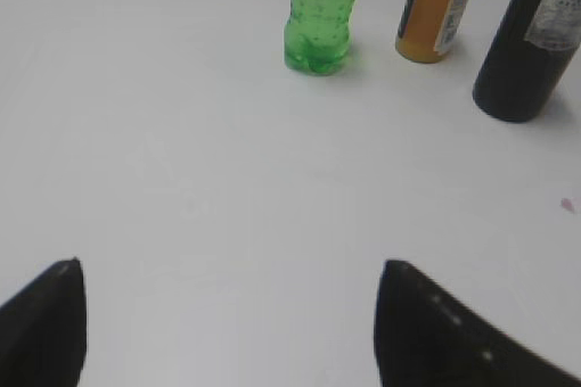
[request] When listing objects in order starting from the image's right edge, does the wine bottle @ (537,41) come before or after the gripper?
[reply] before
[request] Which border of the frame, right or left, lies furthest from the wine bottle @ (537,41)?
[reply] left
